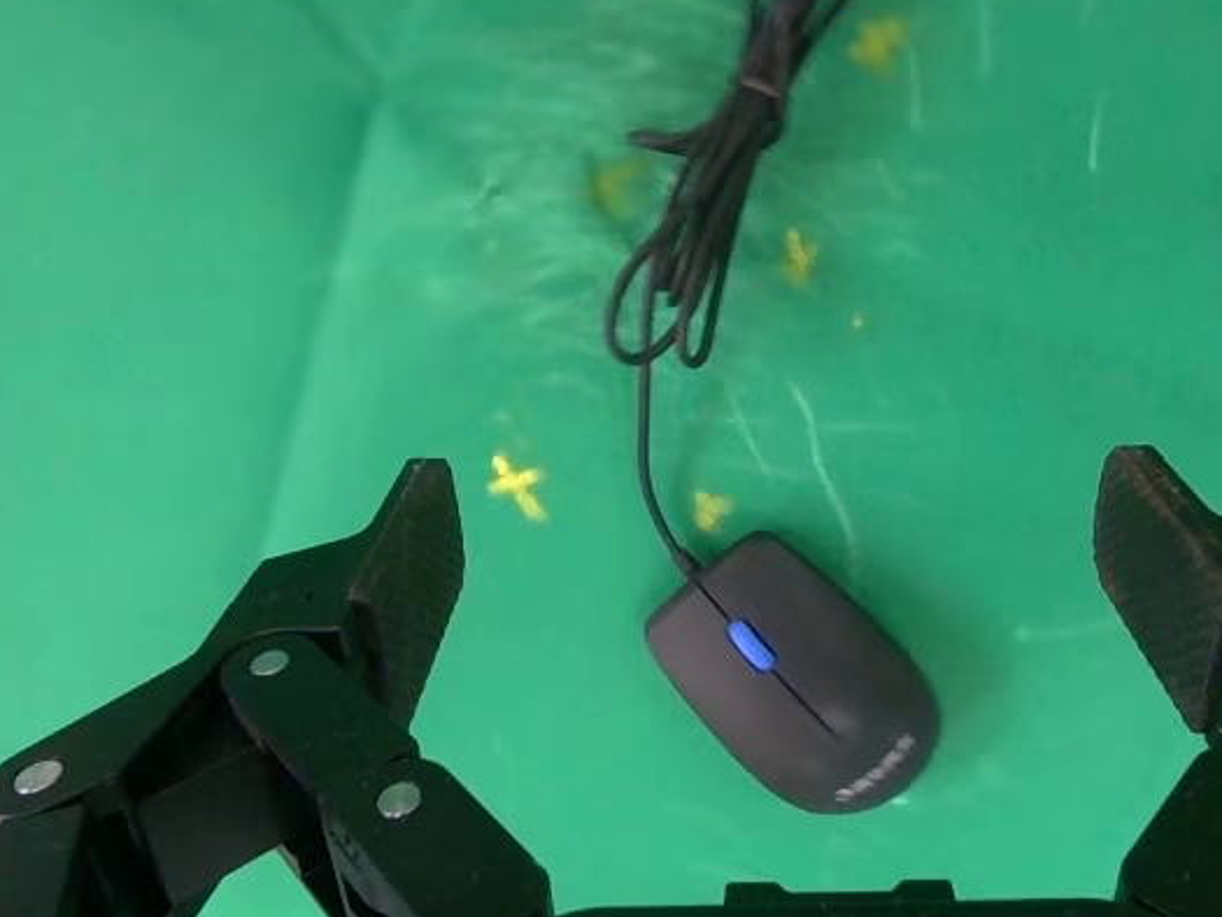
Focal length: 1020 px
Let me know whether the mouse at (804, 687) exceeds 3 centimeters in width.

Yes

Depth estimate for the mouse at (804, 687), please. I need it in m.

0.306 meters

